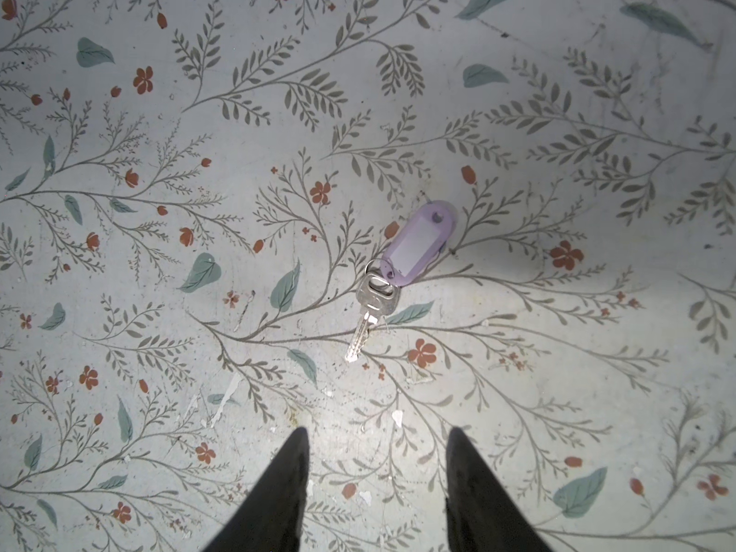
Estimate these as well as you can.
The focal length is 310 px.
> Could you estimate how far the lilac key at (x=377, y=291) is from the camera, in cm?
18.0 centimeters
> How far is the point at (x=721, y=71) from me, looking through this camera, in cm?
13.6 centimeters
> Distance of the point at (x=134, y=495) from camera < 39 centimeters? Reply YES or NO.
YES
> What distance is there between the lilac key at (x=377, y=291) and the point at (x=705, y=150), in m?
0.172 meters
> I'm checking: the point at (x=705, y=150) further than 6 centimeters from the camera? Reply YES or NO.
YES
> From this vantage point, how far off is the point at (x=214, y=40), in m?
0.195 meters
